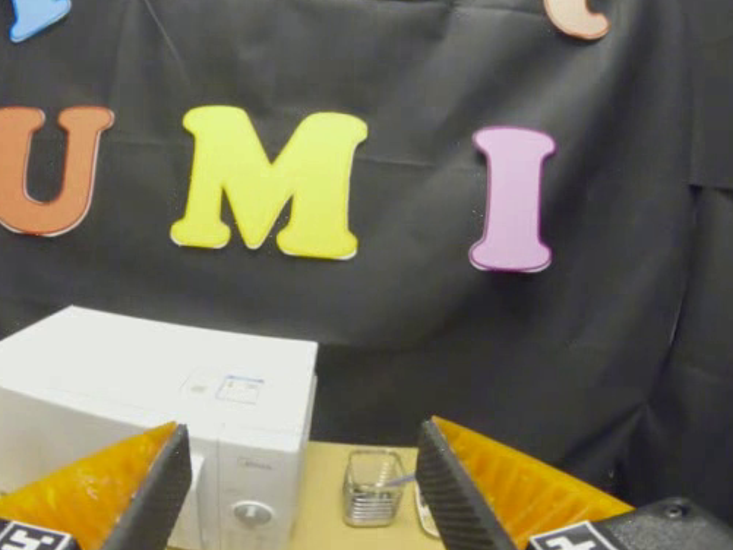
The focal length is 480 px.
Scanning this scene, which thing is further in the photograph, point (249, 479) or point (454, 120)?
point (454, 120)

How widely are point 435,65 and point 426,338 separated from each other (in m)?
0.607

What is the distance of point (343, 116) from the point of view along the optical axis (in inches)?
33.26

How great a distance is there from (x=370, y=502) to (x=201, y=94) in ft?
2.831

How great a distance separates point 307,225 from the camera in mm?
875

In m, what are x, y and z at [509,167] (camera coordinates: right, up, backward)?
(0.283, 0.229, -0.853)

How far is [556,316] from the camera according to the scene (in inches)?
35.74

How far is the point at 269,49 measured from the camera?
31.70 inches

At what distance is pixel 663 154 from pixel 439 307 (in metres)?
0.632

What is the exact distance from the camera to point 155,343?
0.565 meters

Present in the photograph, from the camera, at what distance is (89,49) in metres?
0.742

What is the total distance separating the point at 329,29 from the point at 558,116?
49.3cm

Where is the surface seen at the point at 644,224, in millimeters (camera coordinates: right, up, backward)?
(604, 110, -871)

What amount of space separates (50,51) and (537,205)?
1.077m

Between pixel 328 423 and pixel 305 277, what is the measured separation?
1.165 feet

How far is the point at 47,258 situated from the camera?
78.3 centimetres

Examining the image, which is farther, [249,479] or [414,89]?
[414,89]

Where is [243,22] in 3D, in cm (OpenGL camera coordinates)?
(-22.9, 57.5, -78.6)

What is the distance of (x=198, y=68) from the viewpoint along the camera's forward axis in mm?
798

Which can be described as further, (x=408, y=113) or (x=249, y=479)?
(x=408, y=113)

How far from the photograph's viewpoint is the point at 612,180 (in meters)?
0.859
